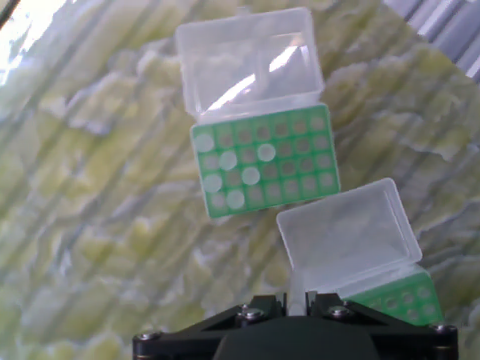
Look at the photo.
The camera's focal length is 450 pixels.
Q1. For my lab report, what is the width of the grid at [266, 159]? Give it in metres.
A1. 0.082m

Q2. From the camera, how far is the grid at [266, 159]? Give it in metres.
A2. 0.397m

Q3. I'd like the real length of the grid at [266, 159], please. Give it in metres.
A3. 0.121m

